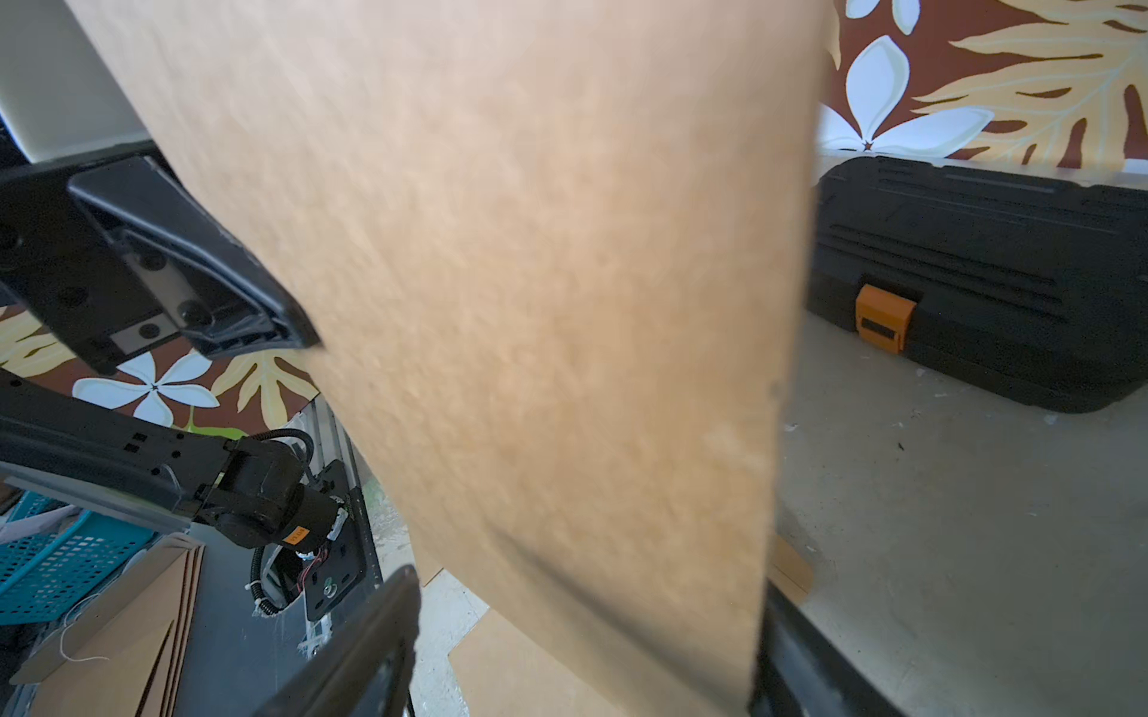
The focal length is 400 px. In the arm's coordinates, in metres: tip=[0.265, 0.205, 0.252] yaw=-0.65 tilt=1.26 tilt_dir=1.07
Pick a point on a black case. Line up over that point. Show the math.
Black case: pixel (1018, 257)
Going straight down, the gripper lands at: (733, 707)
Gap right in the image ≈ 0.252 m
Gap up in the image ≈ 0.208 m
Image right, in the arm's axes = (cos(yaw), sin(yaw)) = (cos(-0.65), sin(-0.65)) = (0.796, -0.605)
Image up, in the arm's axes = (-sin(yaw), cos(yaw)) = (0.605, 0.796)
Move = gap right · image right + gap up · image up = 0.252 · (0.796, -0.605) + 0.208 · (0.605, 0.796) = (0.326, 0.013) m
Goal = tip + move = (0.265, 0.205) + (0.326, 0.013) = (0.591, 0.218) m
Distance to move = √(0.326² + 0.013²) = 0.326 m
Lined up to begin with (within 0.02 m)? 0.326 ≥ 0.02, so no
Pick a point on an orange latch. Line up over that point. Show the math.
Orange latch: pixel (882, 309)
Going straight down, the gripper lands at: (733, 707)
Gap right in the image ≈ 0.173 m
Gap up in the image ≈ 0.210 m
Image right, in the arm's axes = (cos(yaw), sin(yaw)) = (cos(-0.65), sin(-0.65)) = (0.796, -0.605)
Image up, in the arm's axes = (-sin(yaw), cos(yaw)) = (0.605, 0.796)
Move = gap right · image right + gap up · image up = 0.173 · (0.796, -0.605) + 0.210 · (0.605, 0.796) = (0.265, 0.062) m
Goal = tip + move = (0.265, 0.205) + (0.265, 0.062) = (0.530, 0.267) m
Distance to move = √(0.265² + 0.062²) = 0.272 m
Lined up to begin with (within 0.02 m)? 0.272 ≥ 0.02, so no
